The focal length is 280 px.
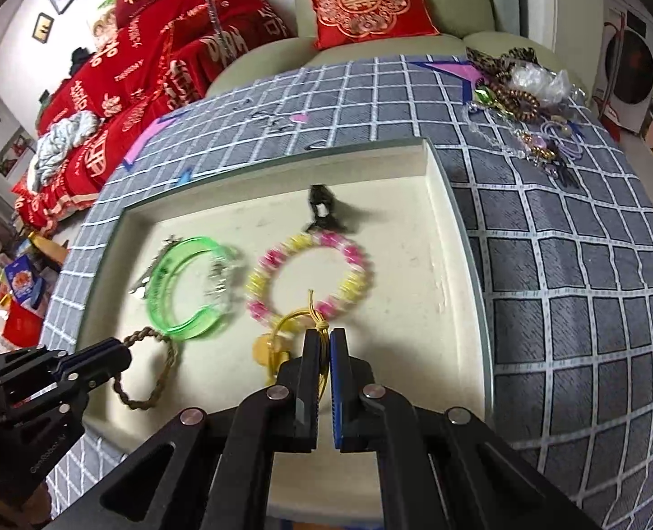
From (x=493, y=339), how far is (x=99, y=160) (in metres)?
1.620

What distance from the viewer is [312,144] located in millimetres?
242

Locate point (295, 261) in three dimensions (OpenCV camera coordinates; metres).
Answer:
(-0.020, -0.002, 0.179)

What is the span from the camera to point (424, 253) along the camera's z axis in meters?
0.161

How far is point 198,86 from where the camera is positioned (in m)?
0.707

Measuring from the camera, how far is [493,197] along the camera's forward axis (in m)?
0.169

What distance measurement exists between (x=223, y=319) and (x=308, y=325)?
2.35 inches

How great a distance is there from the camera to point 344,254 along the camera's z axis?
0.561 feet

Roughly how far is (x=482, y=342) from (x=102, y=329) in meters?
0.288

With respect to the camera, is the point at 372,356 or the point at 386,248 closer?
the point at 372,356

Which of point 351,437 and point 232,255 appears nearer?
point 351,437

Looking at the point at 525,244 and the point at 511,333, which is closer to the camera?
the point at 511,333

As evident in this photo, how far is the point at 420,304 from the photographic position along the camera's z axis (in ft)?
0.482

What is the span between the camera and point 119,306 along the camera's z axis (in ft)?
0.674

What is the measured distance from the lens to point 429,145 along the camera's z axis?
0.160 m

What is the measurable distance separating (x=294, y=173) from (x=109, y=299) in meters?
0.207

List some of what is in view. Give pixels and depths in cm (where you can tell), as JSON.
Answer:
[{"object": "green bangle", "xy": [180, 294]}, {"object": "cream tray", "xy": [446, 240], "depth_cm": 15.4}, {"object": "yellow cord bracelet", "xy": [284, 335]}, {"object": "small black clip", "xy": [323, 209], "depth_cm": 18.3}, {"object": "brown braided cord bracelet", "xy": [148, 366]}, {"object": "grey checked cloth", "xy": [577, 276]}]

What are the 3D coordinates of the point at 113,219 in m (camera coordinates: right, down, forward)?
(-0.292, -0.064, 0.294)
